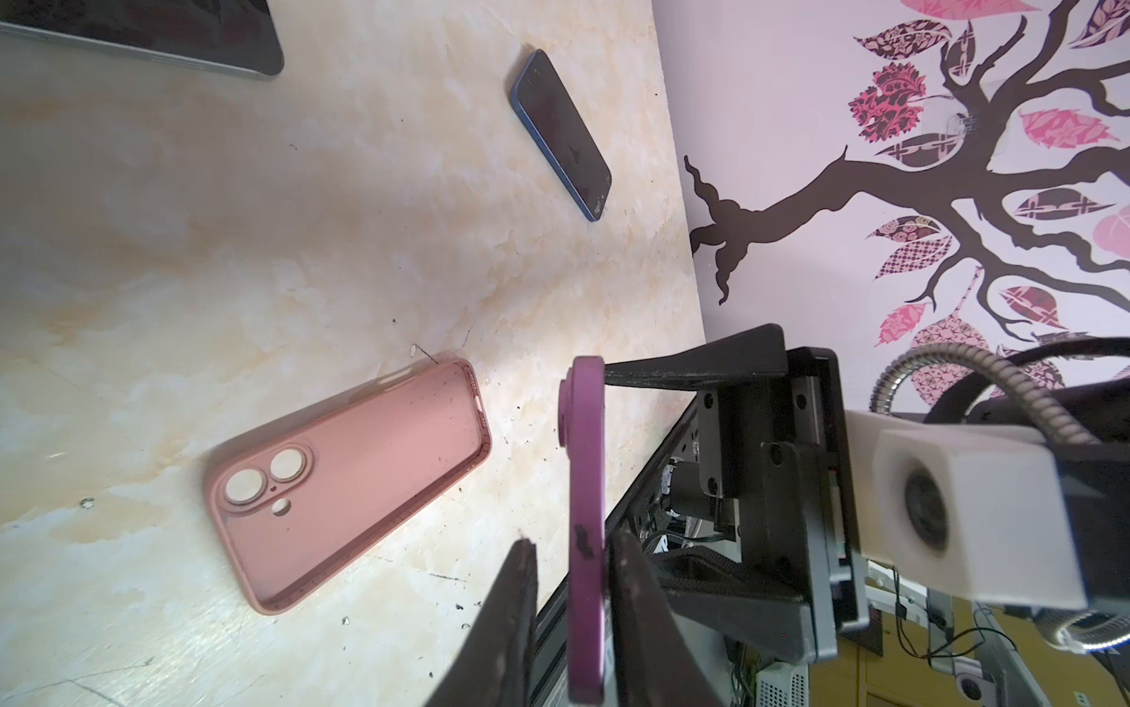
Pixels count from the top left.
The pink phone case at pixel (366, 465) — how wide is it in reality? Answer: 7.4 centimetres.
